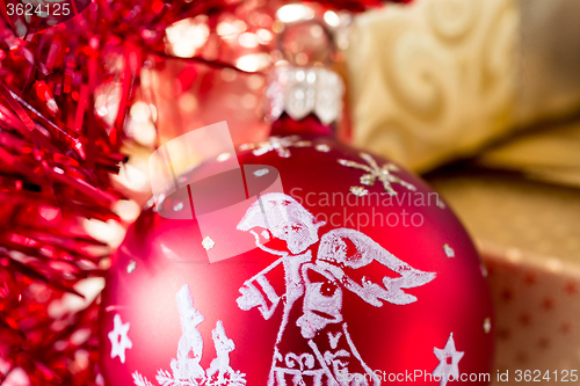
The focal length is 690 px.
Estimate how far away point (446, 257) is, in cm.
13.2
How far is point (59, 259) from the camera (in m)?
0.136
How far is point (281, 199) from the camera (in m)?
0.127
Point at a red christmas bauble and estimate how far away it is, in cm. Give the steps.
Location: (298, 278)
Endpoints: (107, 282), (483, 271)
Apparent size = √((483 - 107)² + (282 - 271)²) = 376 px
True size ≈ 6.8 cm
Distance from the camera = focal length · true size / apparent size = 690 · 6.8 / 376 = 12.5 cm
